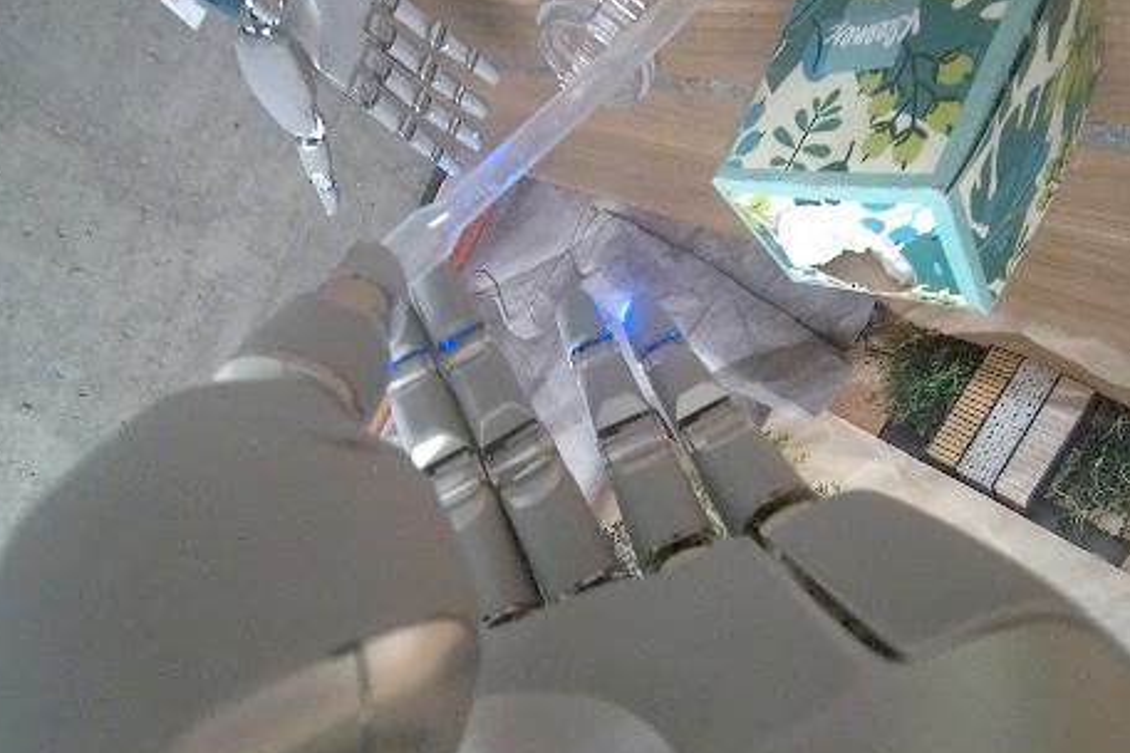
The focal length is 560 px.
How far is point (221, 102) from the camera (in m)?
0.76
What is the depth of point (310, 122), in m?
0.40
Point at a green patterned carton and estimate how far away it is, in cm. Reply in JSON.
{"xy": [895, 162], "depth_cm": 22.2}
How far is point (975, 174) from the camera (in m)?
0.22
